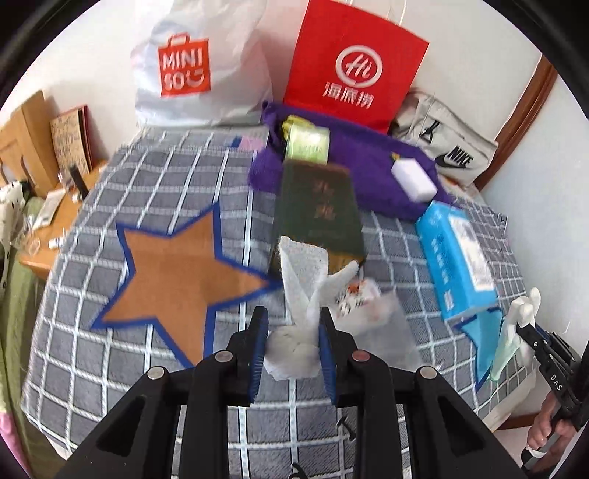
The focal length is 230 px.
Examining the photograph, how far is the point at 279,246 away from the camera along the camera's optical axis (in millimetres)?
141

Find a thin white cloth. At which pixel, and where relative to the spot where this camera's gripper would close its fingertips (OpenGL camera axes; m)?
(295, 354), offset (0.002, -0.011, 0.032)

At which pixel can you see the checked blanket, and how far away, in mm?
(155,173), 255 mm

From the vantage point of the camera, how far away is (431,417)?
0.043 meters

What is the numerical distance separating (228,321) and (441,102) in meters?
0.555

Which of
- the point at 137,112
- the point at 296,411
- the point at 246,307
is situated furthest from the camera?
the point at 137,112

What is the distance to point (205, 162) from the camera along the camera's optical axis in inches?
11.10

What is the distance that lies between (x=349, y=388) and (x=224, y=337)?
0.462ft

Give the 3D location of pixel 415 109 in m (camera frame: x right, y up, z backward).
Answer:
(0.269, 0.318, -0.360)

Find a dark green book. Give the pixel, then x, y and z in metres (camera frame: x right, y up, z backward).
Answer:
(317,206), at (0.023, 0.043, -0.196)

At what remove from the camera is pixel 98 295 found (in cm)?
16.1

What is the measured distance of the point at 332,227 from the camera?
0.617 ft

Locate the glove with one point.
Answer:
(523,310)

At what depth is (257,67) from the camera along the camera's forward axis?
0.851ft

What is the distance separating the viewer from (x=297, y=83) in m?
0.321

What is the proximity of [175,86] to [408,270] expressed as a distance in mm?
420

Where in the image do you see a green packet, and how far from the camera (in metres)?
[307,144], 0.265 metres

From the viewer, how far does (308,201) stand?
19.8 centimetres

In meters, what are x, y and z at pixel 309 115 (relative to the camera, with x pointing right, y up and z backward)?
(0.034, 0.261, -0.363)

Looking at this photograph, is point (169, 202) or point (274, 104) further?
point (274, 104)

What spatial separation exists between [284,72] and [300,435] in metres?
0.538

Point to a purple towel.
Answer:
(353, 173)

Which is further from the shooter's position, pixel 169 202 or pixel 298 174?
pixel 169 202
